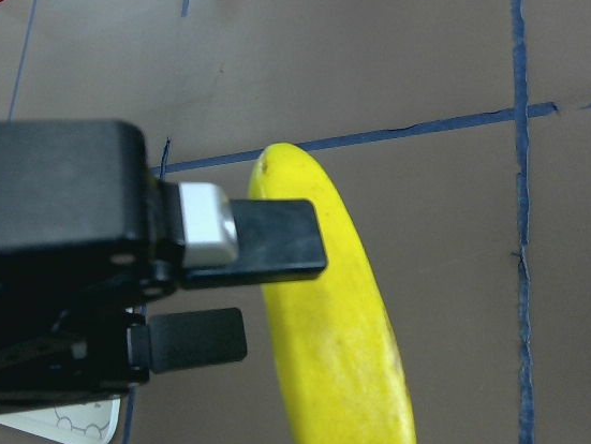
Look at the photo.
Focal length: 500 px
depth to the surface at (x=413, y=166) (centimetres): 42
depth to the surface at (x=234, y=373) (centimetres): 48
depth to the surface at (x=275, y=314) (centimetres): 14
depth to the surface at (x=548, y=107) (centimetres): 37
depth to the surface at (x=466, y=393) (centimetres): 36
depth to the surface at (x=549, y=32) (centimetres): 38
